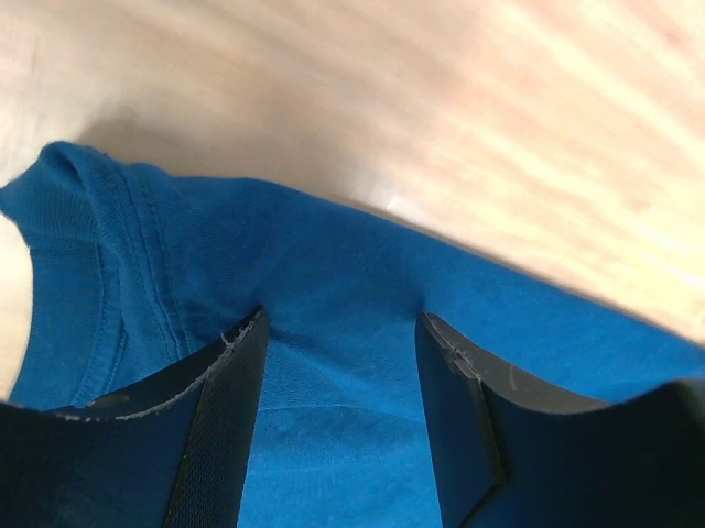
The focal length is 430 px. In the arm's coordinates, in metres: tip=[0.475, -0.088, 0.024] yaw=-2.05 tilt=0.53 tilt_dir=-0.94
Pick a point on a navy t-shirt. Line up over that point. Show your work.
Navy t-shirt: pixel (332, 253)
Spot straight below the gripper: (338, 307)
Gap right in the image ~ -0.003 m
Gap up in the image ~ 0.022 m
Image right, in the arm's axes = (cos(yaw), sin(yaw)) = (cos(-2.05), sin(-2.05)) = (-0.461, -0.887)
Image up, in the arm's axes = (-sin(yaw), cos(yaw)) = (0.887, -0.461)
Move = gap right * image right + gap up * image up = -0.003 * (-0.461, -0.887) + 0.022 * (0.887, -0.461) = (0.021, -0.007) m
Target = tip + move = (0.475, -0.088) + (0.021, -0.007) = (0.496, -0.095) m
Length of the move = sqrt(0.021**2 + (-0.007)**2) = 0.022 m
Lined up before moving (within 0.02 m)? 0.022 >= 0.02, so no
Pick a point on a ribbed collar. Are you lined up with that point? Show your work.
Ribbed collar: pixel (89, 220)
Spot straight below the gripper: (338, 307)
Gap right in the image ~ -0.073 m
Gap up in the image ~ 0.040 m
Image right, in the arm's axes = (cos(yaw), sin(yaw)) = (cos(-2.05), sin(-2.05)) = (-0.461, -0.887)
Image up, in the arm's axes = (-sin(yaw), cos(yaw)) = (0.887, -0.461)
Move = gap right * image right + gap up * image up = -0.073 * (-0.461, -0.887) + 0.040 * (0.887, -0.461) = (0.069, 0.046) m
Target = tip + move = (0.475, -0.088) + (0.069, 0.046) = (0.544, -0.042) m
Length of the move = sqrt(0.069**2 + 0.046**2) = 0.083 m
Lined up (within 0.02 m)? 0.083 >= 0.02, so no
